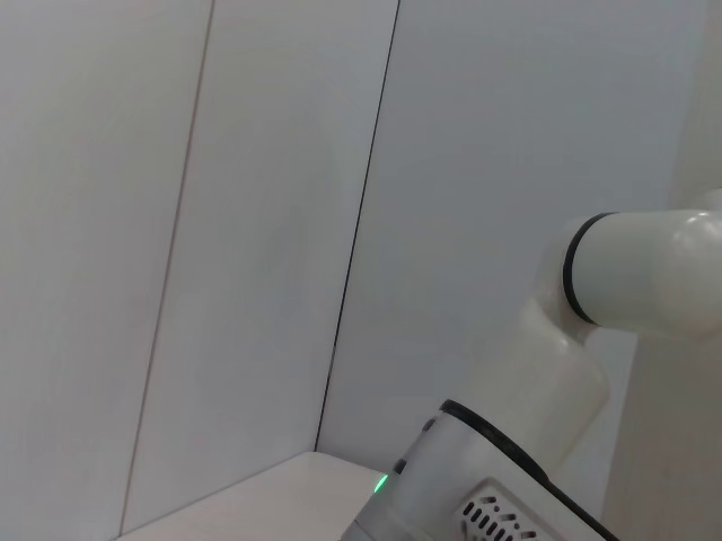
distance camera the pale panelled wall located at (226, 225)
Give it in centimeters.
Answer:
Approximately 67.5 cm.
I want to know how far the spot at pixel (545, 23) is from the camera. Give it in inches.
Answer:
Approximately 35.1 in.
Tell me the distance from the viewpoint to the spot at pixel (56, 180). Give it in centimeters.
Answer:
Approximately 47.5 cm.
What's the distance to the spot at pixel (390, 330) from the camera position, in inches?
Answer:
Approximately 37.7 in.
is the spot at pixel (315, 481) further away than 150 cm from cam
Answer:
No.
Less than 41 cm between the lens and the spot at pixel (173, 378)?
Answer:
No.
